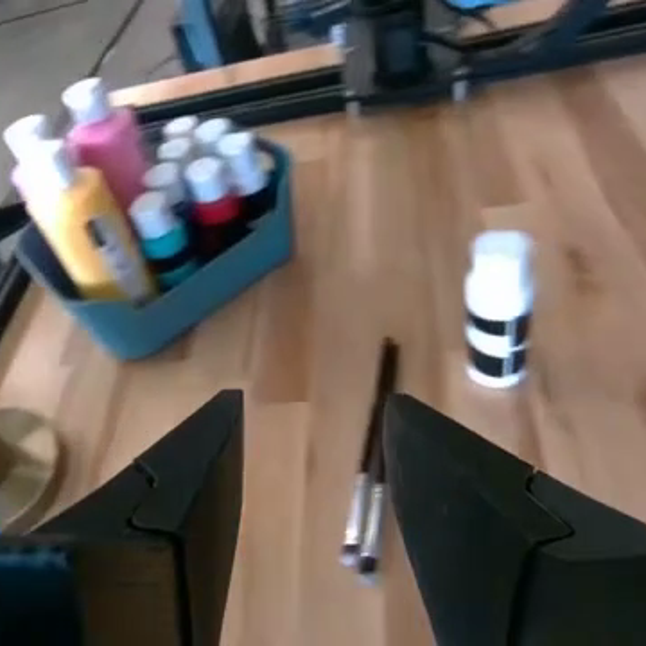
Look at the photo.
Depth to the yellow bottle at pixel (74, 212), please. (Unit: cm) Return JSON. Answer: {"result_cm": 35.7}
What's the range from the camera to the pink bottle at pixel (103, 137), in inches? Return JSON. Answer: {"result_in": 15.8}
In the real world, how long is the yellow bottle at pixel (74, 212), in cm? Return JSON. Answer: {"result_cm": 11.3}
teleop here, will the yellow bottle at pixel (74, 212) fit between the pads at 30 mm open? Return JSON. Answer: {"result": false}
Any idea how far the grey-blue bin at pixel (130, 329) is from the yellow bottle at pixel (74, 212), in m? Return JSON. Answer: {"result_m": 0.091}
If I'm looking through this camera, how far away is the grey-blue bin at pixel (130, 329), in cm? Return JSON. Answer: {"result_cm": 40.8}
